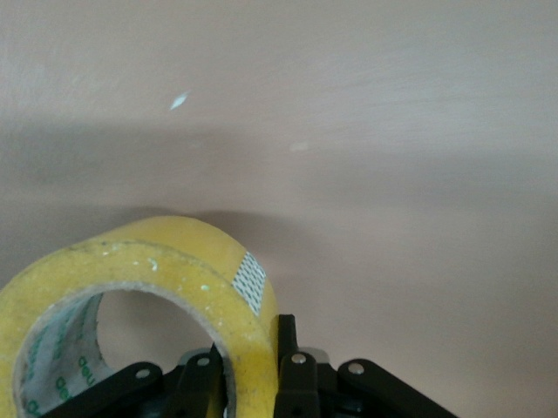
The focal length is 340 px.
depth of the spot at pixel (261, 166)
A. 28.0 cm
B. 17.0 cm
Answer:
B.
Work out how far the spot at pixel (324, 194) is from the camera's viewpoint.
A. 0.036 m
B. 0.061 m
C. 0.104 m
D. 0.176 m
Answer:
D.
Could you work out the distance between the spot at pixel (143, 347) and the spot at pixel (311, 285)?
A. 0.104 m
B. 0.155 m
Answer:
A.
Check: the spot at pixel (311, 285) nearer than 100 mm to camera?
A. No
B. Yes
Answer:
A.
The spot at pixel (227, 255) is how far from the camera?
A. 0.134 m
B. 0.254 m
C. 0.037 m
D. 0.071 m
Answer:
A.
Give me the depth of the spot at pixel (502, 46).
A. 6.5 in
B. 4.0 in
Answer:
A.
